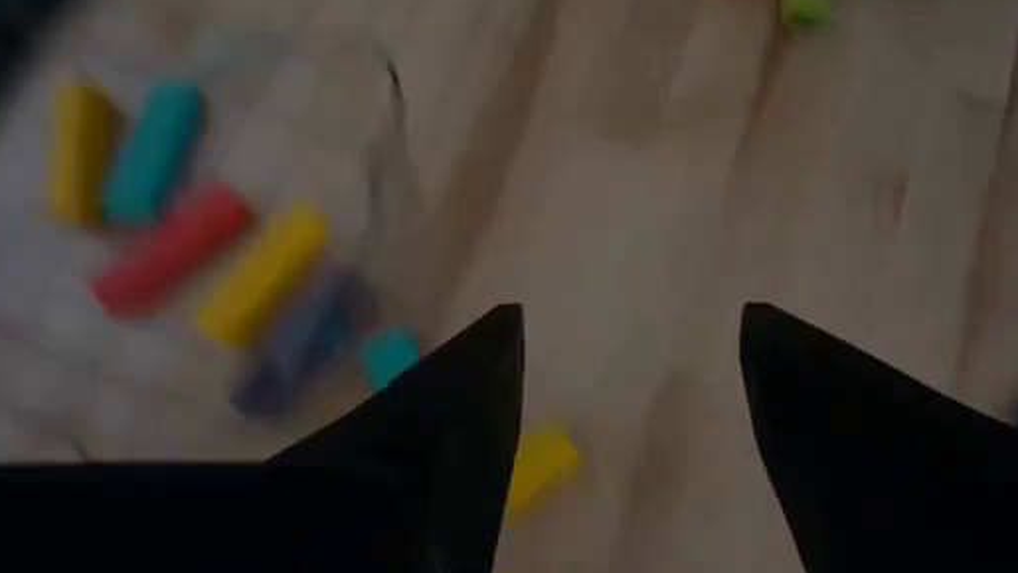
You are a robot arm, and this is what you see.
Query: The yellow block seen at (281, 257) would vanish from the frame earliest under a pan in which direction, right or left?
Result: right
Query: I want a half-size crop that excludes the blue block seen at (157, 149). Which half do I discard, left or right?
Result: left
